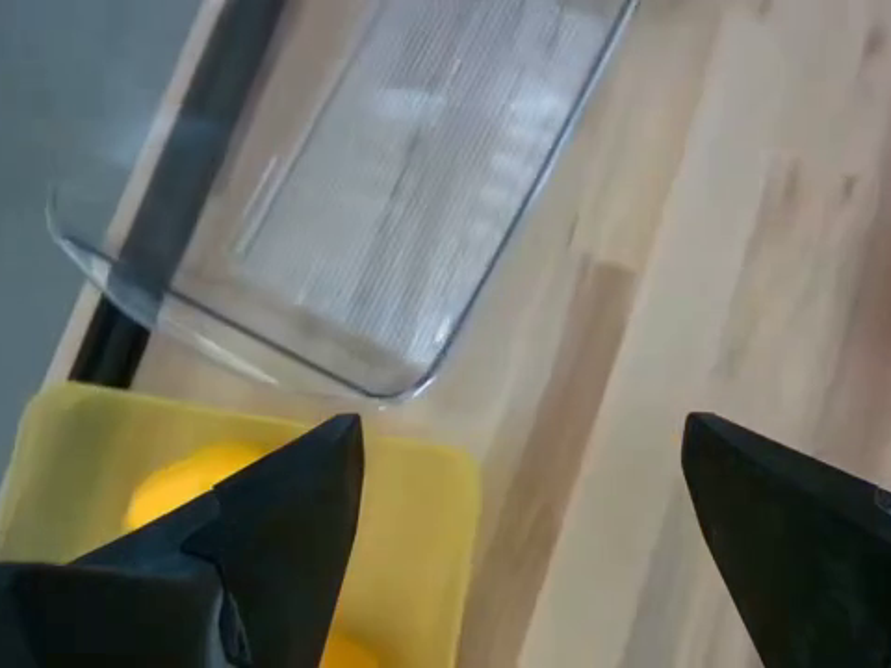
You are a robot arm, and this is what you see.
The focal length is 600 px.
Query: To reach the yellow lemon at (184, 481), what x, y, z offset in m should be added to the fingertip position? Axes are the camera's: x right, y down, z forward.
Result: (-0.129, 0.040, 0.142)
